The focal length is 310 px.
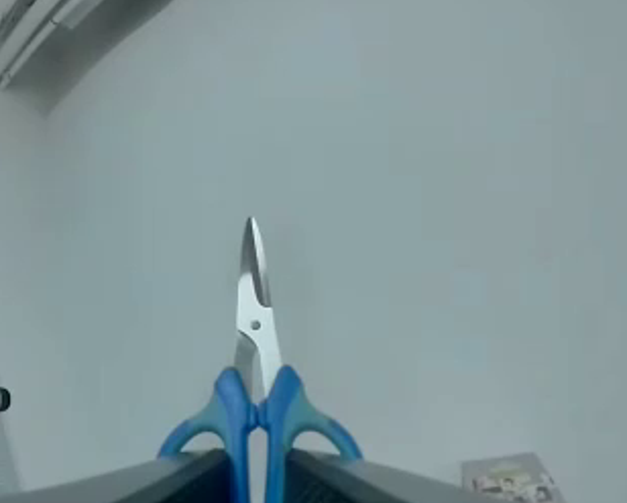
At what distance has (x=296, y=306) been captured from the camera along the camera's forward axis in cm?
75.4

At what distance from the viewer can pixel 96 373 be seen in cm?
97.5

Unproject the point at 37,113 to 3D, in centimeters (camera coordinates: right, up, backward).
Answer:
(-154.7, 89.0, -132.2)

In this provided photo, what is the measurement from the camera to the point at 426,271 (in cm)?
66.8

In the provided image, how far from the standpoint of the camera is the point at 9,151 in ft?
3.562

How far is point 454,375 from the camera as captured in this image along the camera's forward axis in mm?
621

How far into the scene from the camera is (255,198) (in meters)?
0.825

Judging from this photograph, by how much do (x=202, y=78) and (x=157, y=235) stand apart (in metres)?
0.552

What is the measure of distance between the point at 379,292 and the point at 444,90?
0.501m

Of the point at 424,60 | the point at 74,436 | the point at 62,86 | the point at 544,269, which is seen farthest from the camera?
the point at 62,86

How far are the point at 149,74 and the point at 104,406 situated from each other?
4.424ft

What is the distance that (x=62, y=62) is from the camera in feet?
4.395

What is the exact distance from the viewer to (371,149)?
0.739 meters

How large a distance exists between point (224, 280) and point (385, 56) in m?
0.734

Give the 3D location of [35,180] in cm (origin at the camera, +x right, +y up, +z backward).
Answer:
(-143.2, 44.0, -123.4)

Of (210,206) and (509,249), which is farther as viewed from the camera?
(210,206)

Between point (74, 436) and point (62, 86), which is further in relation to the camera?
point (62, 86)
